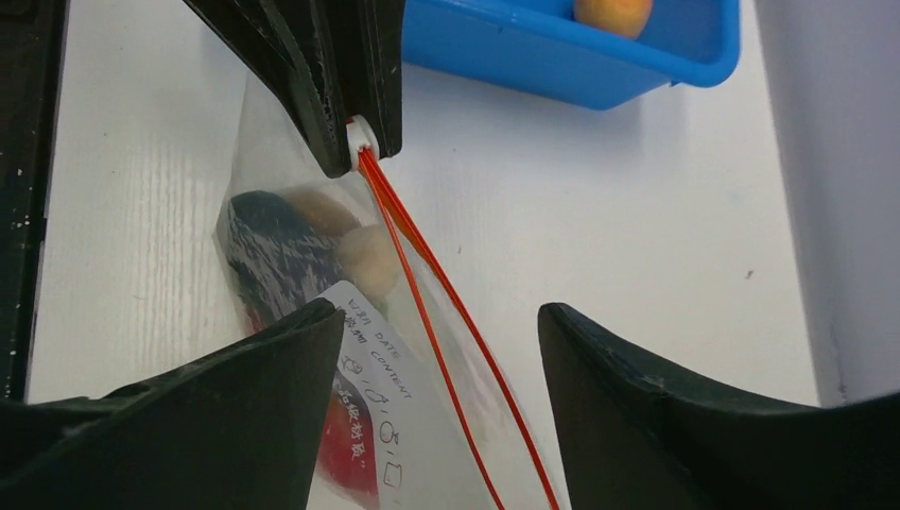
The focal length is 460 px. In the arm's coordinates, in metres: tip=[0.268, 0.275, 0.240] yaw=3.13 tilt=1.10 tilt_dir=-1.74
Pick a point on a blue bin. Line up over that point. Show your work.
Blue bin: pixel (511, 43)
Going straight down, the gripper lands at: (357, 330)
Gap right in the image ≈ 0.095 m
Gap up in the image ≈ 0.213 m
Image right, in the arm's axes = (cos(yaw), sin(yaw)) = (cos(3.13), sin(3.13)) = (-1.000, 0.012)
Image up, in the arm's axes = (-sin(yaw), cos(yaw)) = (-0.012, -1.000)
Move = gap right × image right + gap up × image up = 0.095 × (-1.000, 0.012) + 0.213 × (-0.012, -1.000) = (-0.098, -0.212) m
New position = tip + move = (0.268, 0.275) + (-0.098, -0.212) = (0.170, 0.063) m
Distance to move = √((-0.098)² + (-0.212)²) = 0.234 m
Lined up to begin with (within 0.02 m)? 0.234 ≥ 0.02, so no
